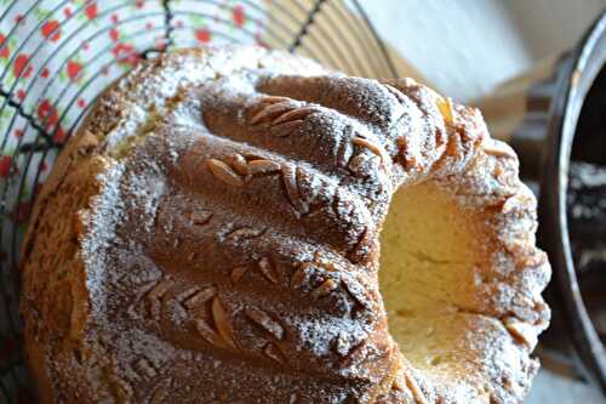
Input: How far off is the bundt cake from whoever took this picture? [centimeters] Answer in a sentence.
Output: The bundt cake lies at roughly 37.0 centimeters from the camera.
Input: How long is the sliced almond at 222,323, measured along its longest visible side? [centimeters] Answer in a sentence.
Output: End to end, the sliced almond at 222,323 spans about 1.8 centimeters.
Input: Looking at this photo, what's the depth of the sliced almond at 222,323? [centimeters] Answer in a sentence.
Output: The sliced almond at 222,323 lies at roughly 36.6 centimeters from the camera.
